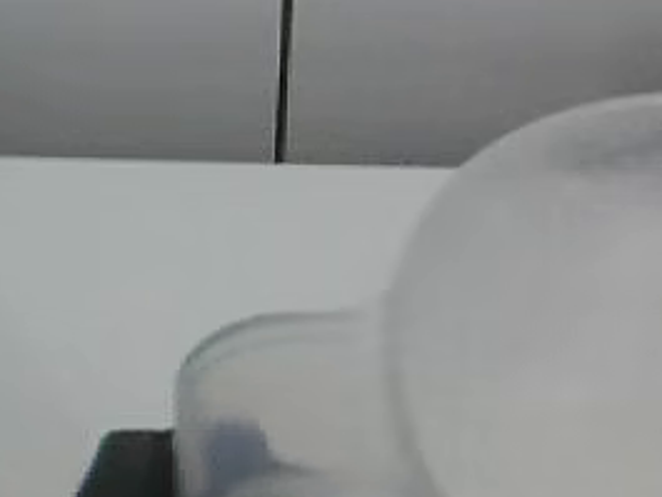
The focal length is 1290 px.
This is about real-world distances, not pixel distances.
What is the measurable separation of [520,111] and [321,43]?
0.268 ft

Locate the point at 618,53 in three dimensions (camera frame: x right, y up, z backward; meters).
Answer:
(0.103, 0.071, -0.481)

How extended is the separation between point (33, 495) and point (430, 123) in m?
0.229

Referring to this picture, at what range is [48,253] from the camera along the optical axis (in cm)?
40.3

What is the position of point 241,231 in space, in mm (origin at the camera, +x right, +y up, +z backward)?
(-29, 6, -415)

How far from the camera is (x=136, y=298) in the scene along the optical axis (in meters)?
0.391

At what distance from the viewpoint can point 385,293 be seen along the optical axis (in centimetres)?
39.9

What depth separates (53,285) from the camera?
39.3 cm

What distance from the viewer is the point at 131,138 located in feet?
1.657

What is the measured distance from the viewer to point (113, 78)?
0.484m

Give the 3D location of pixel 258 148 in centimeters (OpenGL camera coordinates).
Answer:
(-2.9, 4.0, -51.1)

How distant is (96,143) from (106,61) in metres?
0.042

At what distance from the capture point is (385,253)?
0.411m

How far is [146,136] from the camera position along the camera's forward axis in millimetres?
504

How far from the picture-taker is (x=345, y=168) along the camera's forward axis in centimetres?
43.8

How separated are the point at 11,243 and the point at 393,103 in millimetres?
162

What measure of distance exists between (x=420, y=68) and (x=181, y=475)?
38.7cm
